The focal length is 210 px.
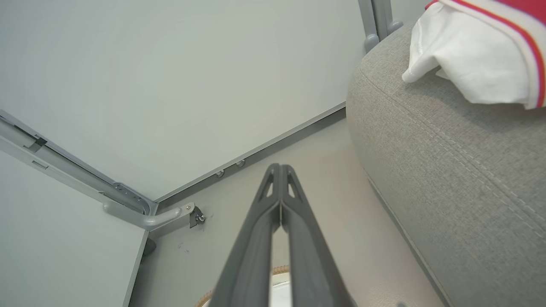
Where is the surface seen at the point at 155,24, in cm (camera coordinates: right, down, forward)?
(-26.6, -29.4, 46.2)

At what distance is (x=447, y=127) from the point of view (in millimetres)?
188

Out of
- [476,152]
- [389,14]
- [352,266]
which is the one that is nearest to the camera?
[476,152]

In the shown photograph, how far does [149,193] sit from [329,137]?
2.337 feet

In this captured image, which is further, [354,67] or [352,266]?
[354,67]

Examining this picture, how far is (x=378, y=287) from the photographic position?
15.62 inches

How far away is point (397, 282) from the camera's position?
1.269ft

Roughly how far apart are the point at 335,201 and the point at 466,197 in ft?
1.302

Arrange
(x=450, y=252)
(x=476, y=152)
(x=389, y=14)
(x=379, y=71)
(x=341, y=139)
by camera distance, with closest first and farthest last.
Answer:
(x=476, y=152), (x=450, y=252), (x=379, y=71), (x=389, y=14), (x=341, y=139)

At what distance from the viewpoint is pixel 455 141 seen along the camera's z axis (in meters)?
0.178

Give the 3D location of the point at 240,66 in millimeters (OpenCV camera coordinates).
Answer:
(-85, -230, 553)

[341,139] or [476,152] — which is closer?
[476,152]

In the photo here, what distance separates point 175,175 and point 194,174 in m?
0.068

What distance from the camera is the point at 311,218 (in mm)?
73

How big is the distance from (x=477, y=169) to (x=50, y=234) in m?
0.812

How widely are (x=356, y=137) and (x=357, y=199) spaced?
0.227 meters

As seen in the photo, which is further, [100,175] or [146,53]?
[100,175]

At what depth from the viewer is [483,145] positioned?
0.525 ft

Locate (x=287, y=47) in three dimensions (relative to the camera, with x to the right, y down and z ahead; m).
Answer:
(0.039, -0.273, 0.538)

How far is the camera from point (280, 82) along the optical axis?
59.7 centimetres

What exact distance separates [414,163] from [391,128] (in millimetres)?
52

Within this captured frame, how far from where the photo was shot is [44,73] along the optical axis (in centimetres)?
48.2

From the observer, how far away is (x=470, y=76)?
0.497 feet
